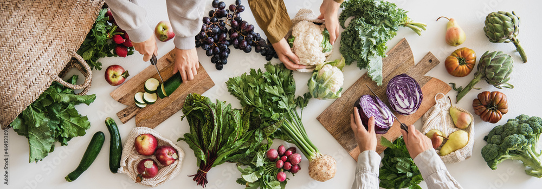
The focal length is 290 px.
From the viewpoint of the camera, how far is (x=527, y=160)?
84.9 inches

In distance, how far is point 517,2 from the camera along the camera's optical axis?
2.35 metres

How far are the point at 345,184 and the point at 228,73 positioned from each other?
4.15 feet

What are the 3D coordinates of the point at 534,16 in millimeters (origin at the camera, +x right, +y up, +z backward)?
(2097, 622, -2330)

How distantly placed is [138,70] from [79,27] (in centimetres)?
48

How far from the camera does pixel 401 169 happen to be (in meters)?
2.11

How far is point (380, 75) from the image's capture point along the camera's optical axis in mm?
2213

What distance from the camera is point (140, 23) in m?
1.67

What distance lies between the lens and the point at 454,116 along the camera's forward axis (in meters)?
2.24

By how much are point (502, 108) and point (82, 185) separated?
328 centimetres

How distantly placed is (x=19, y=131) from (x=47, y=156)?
10.8 inches

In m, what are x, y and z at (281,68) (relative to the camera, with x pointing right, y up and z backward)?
(0.08, 0.20, -2.23)

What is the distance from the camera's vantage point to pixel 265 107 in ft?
6.97

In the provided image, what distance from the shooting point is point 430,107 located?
7.48 feet

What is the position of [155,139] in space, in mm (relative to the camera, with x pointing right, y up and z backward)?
(-875, -342, -2223)

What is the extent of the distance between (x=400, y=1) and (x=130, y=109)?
7.52ft

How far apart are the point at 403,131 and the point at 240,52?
1.35m

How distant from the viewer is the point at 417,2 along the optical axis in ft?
7.70
